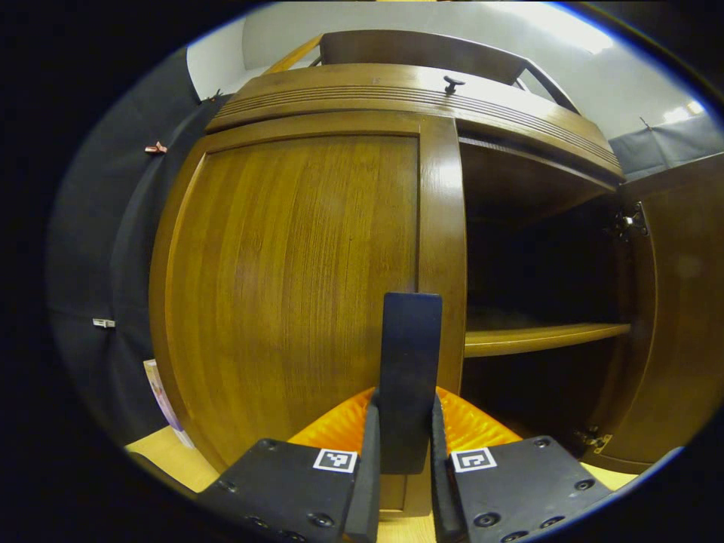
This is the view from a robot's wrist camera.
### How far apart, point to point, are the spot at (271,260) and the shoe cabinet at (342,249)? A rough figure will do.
55 mm

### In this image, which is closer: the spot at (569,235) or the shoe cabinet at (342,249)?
the shoe cabinet at (342,249)

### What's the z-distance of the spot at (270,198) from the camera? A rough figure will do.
179 mm

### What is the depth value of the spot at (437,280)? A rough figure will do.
160 mm

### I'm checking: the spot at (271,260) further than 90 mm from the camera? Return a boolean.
true

